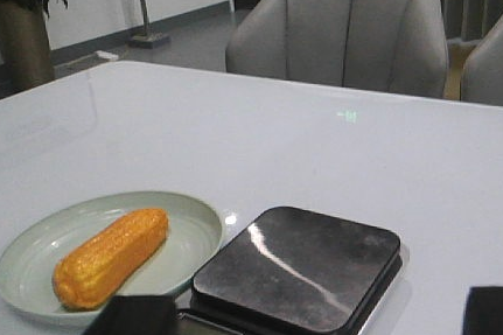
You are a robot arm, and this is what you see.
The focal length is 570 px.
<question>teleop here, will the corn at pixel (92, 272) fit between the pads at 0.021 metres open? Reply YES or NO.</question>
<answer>NO.</answer>
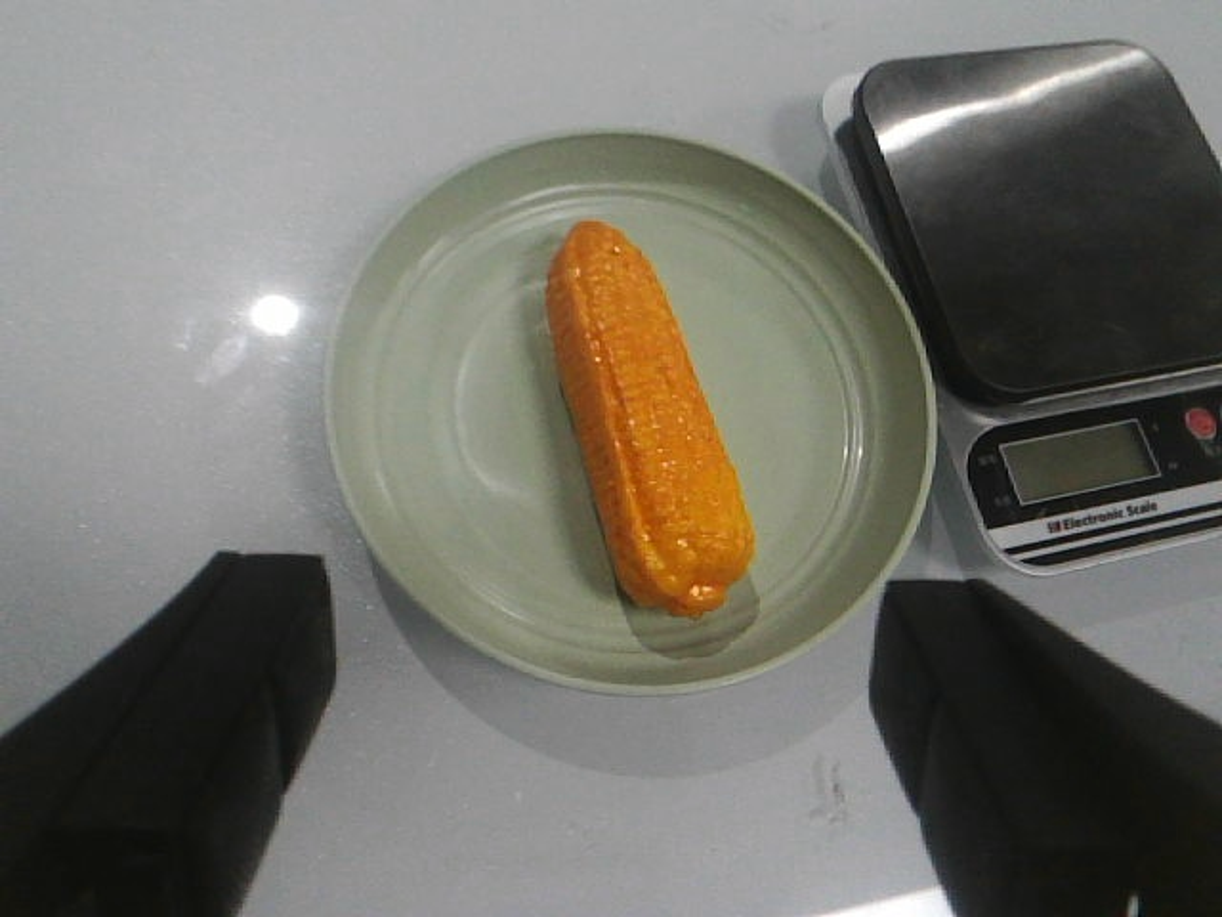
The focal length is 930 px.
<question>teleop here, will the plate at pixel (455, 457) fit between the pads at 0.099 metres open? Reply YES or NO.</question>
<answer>NO.</answer>
